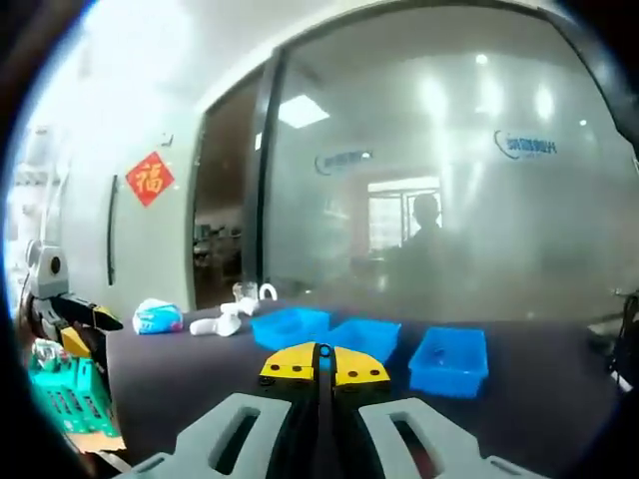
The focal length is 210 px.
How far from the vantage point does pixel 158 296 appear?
118.7 cm

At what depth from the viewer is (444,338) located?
1.122 feet

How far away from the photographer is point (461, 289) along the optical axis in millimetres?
512

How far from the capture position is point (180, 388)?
0.207 metres

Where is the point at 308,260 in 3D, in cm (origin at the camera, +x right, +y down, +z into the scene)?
(-8.3, 5.5, 79.0)

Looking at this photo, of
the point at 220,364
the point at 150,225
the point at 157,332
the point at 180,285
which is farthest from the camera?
the point at 180,285

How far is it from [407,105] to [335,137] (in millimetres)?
292

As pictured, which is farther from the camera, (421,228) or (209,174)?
(209,174)

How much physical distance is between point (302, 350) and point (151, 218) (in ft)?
5.585

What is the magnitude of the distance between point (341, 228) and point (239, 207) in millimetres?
712

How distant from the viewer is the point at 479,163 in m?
0.467

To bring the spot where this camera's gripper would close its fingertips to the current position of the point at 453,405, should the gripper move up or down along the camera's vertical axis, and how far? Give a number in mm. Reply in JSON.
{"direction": "down", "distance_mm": 163}

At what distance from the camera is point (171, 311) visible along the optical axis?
0.397 meters

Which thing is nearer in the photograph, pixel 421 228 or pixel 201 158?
pixel 421 228

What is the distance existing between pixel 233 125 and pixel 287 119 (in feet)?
1.985

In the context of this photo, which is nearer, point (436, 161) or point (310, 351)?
point (310, 351)

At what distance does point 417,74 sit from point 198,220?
165.5 cm

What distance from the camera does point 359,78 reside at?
646 millimetres

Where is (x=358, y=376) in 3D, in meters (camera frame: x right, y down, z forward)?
(0.012, 0.054, 0.075)

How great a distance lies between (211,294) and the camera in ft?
4.476

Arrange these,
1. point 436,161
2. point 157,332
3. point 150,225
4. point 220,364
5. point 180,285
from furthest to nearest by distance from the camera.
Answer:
point 180,285 > point 150,225 > point 436,161 > point 157,332 > point 220,364

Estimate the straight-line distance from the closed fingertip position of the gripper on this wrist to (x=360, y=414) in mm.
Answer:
78

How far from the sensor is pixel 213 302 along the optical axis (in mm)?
1365

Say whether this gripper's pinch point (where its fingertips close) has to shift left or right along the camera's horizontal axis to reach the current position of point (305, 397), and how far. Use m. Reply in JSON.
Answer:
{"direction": "left", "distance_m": 0.020}

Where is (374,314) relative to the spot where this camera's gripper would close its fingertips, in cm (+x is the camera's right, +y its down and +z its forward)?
(12.9, 16.0, 50.3)

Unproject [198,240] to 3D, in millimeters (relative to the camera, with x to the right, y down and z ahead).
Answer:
(-1018, -42, 1407)

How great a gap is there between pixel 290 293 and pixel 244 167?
29.95 inches
